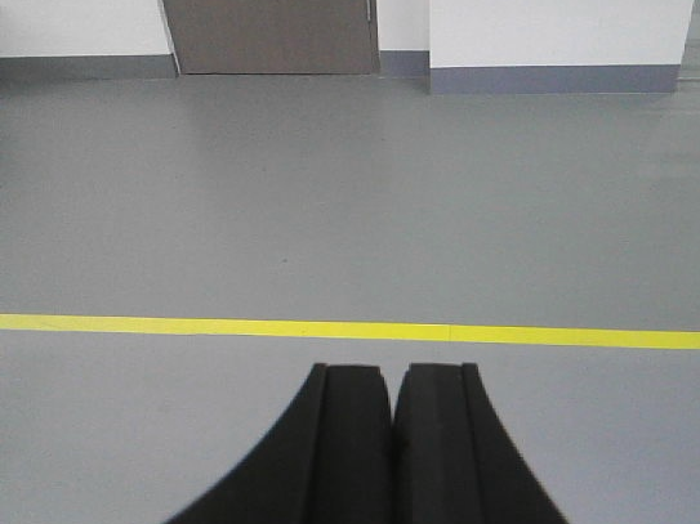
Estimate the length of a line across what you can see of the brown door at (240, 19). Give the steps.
Actual size ≈ 90.6 cm
Edge pixels: (166, 19), (375, 19)
Size in pixels = 375 − 166 = 209 px
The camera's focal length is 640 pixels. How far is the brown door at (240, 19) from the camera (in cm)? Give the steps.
Depth = focal length × actual size / size in pixels = 640 × 90.6 / 209 = 277.4 cm
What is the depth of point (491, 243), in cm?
166.7
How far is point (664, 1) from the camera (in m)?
2.275
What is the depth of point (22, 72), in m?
2.937
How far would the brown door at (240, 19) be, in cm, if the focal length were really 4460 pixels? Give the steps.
Depth = focal length × actual size / size in pixels = 4460 × 90.6 / 209 = 1933.4 cm
